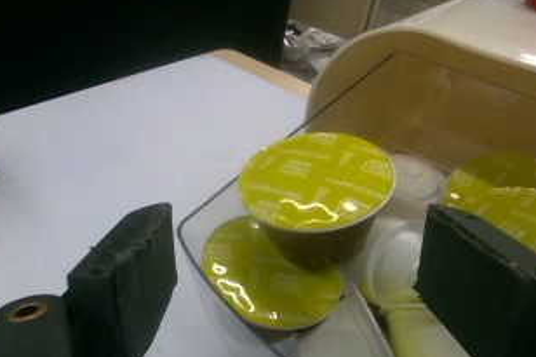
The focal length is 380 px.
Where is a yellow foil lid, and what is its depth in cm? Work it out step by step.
Location: (315, 185)
Edge pixels: (239, 181), (394, 181)
Apparent size = 394 - 239 = 155 px
Physical size ≈ 5.2 cm
Depth = focal length × physical size / apparent size = 380 × 5.2 / 155 = 12.7 cm
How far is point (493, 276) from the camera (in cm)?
7.0
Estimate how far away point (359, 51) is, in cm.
14.7
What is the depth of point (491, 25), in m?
0.130
